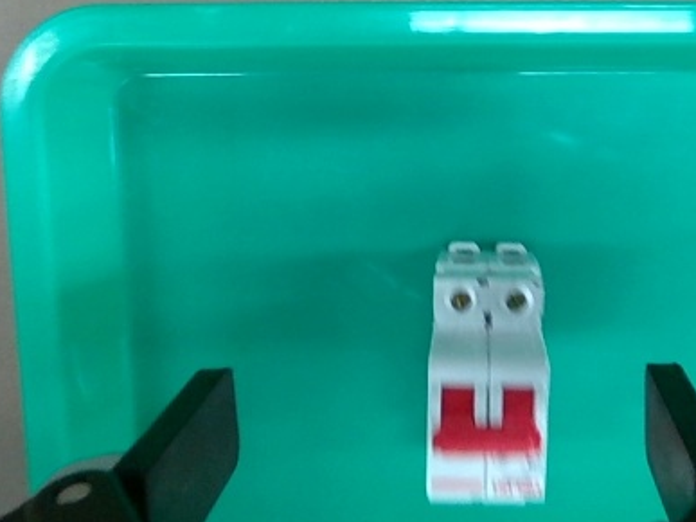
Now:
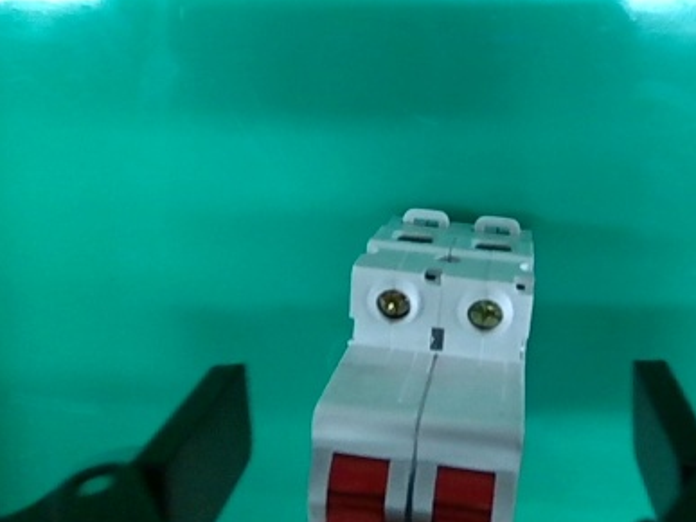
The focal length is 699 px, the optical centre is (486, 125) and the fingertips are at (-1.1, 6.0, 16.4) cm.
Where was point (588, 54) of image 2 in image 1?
[558, 135]
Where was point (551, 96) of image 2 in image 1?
[536, 162]
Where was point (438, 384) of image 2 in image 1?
[494, 343]
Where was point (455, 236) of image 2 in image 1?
[487, 258]
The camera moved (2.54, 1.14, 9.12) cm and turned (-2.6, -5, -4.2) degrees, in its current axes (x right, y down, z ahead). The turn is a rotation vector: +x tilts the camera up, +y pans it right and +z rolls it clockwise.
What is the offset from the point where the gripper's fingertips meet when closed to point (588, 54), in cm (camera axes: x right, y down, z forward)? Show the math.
Match in image 1: (558, 135)
Lens distortion: small
Without the rotation = (558, 135) rotated by (2.6, 5, 4.2) degrees = (621, 111)
Shift in y = 111 − 54 = 57 px
Pixels from centre = 111 − 125 = -14 px
Depth = (focal length × move down − pixels from centre × move ahead) ÷ shift = (699 × 1.14 − (-14) × 9.12) ÷ 57 = (796.86 − (-127.68)) ÷ 57 = 924.54 ÷ 57 = 16.2 cm
Right of the camera = (x − centre x) × depth ÷ focal length = (588 − 486) × 16.2 ÷ 699 = 2.4 cm
Down from the camera = (y − centre y) × depth ÷ focal length = (54 − 125) × 16.2 ÷ 699 = -1.6 cm
From the fingertips = (right, down, depth) − fingertips = (2.4, -1.6, 16.2) − (-1.1, 6.0, 16.4) = (3.5, -7.6, -0.2) cm
Between the fingers? no
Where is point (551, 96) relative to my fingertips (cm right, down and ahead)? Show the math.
Match in image 1: (536, 162)
Lens distortion: small
Without the rotation = (536, 162) rotated by (2.6, 5, 4.2) degrees = (596, 136)
Shift in x = 596 − 551 = 45 px
Pixels from centre = 596 − 486 = 110 px
Depth = (focal length × move right − pixels from centre × move ahead) ÷ shift = (699 × 2.54 − 110 × 9.12) ÷ 45 = (1775.46 − 1003.2) ÷ 45 = 772.26 ÷ 45 = 17.2 cm
Right of the camera = (x − centre x) × depth ÷ focal length = (551 − 486) × 17.2 ÷ 699 = 1.6 cm
Down from the camera = (y − centre y) × depth ÷ focal length = (96 − 125) × 17.2 ÷ 699 = -0.7 cm
From the fingertips = (right, down, depth) − fingertips = (1.6, -0.7, 17.2) − (-1.1, 6.0, 16.4) = (2.7, -6.7, 0.8) cm
Between the fingers? no
